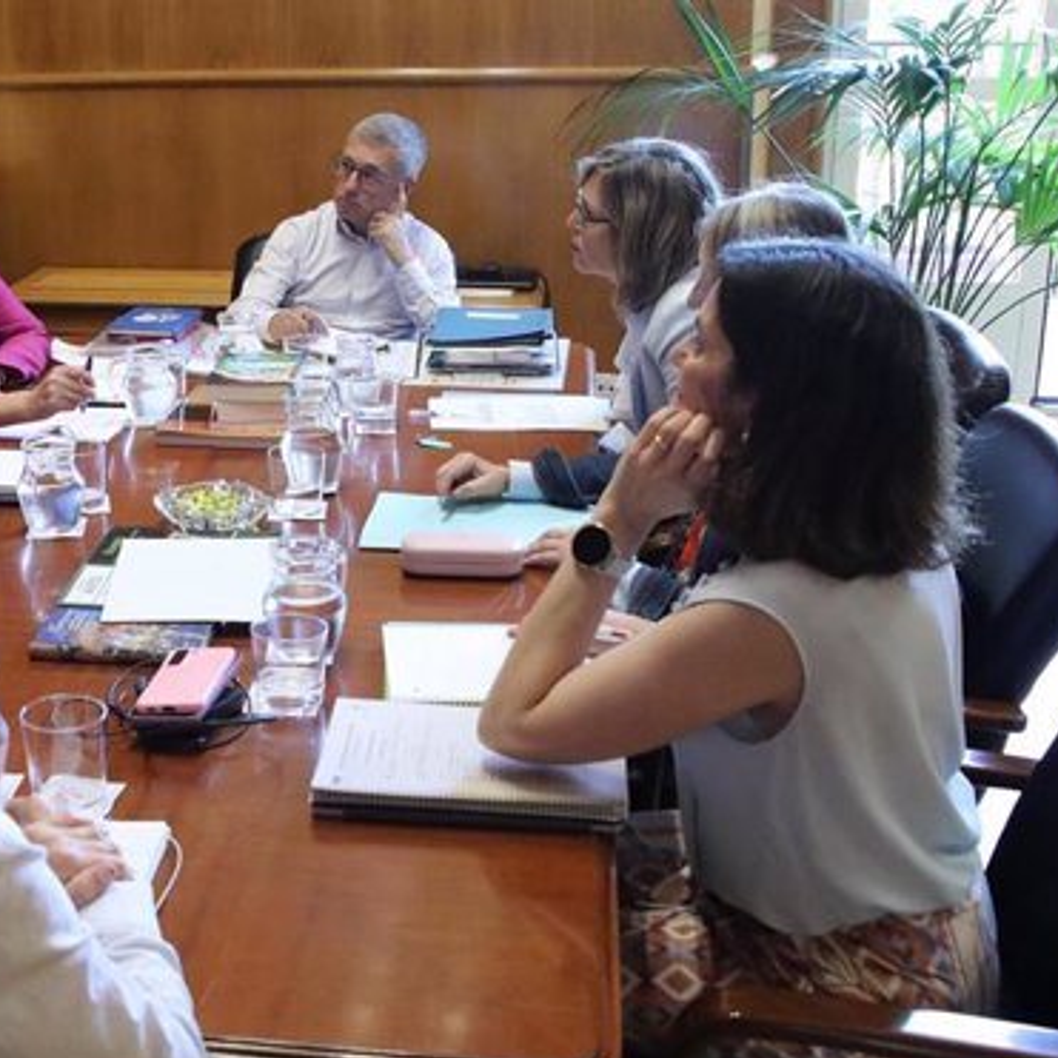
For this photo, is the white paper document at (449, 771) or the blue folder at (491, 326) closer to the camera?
white paper document
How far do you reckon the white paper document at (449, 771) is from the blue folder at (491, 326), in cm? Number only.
214.1
